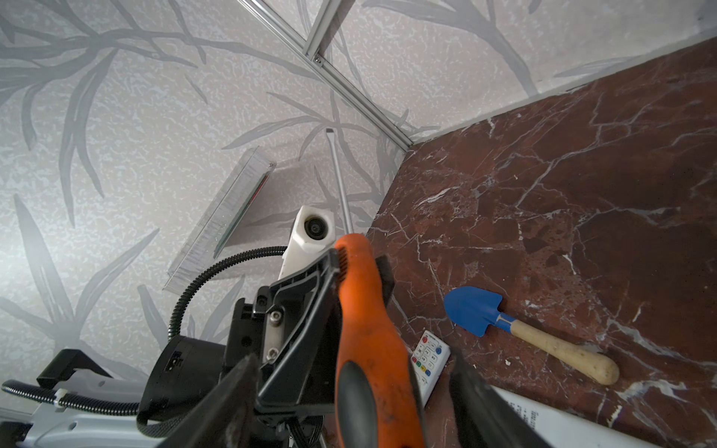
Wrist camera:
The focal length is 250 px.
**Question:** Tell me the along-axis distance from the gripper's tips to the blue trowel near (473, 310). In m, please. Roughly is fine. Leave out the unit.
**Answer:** 0.21

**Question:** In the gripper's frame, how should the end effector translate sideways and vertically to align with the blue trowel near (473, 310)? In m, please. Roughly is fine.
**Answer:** right: 0.18, down: 0.17

